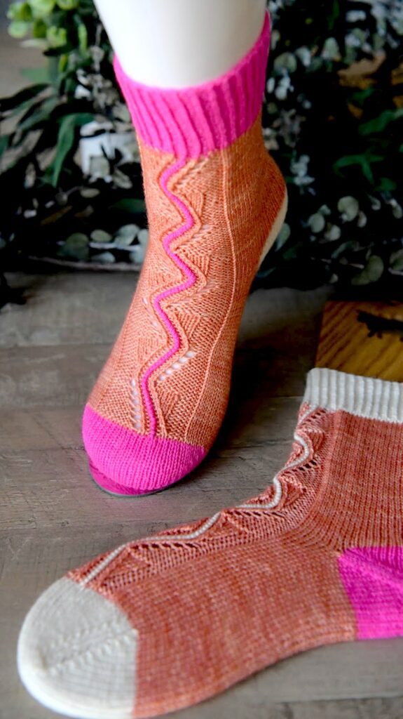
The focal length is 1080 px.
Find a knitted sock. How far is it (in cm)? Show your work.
Pixel: (187, 276)
Edge pixels: (141, 491), (266, 17)
Size in the image = sqrt((266 - 141)^2 + (491 - 17)^2) = 490 px
True size ≈ 31.2 cm
Distance = focal length * true size / size in the image = 1080 * 31.2 / 490 = 68.8 cm
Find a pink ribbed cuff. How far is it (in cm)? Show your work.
Pixel: (200, 107)
Edge pixels: (137, 129), (263, 83)
Size in the image = sqrt((263 - 137)^2 + (129 - 83)^2) = 134 px
True size ≈ 7.6 cm
Distance = focal length * true size / size in the image = 1080 * 7.6 / 134 = 61.3 cm
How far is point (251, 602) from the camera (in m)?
0.60
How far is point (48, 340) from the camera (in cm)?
82.8
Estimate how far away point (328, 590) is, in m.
0.62
